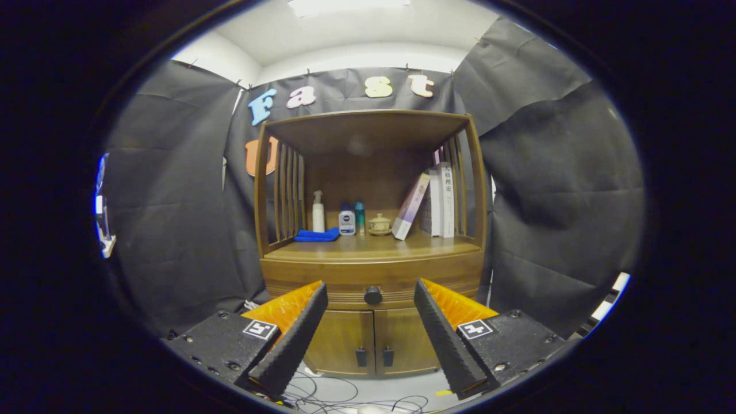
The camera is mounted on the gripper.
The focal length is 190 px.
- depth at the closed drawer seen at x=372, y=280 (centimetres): 37
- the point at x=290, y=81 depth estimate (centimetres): 98
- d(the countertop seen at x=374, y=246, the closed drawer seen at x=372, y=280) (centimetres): 14
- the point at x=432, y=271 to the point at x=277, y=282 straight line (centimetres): 36
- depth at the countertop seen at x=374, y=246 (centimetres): 50
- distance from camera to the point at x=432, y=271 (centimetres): 37
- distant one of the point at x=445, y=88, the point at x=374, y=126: point at x=445, y=88
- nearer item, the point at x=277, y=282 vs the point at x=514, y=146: point at x=277, y=282
